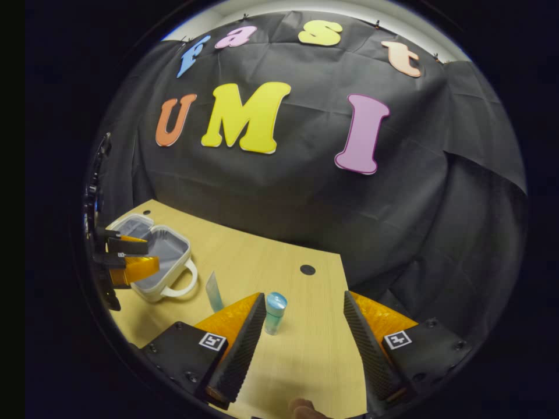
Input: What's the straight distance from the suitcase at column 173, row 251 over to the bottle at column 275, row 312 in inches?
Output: 17.0
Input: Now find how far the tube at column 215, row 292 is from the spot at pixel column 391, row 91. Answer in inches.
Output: 36.4
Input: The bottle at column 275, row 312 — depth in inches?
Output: 11.5
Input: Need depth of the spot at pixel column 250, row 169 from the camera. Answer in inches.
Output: 26.2
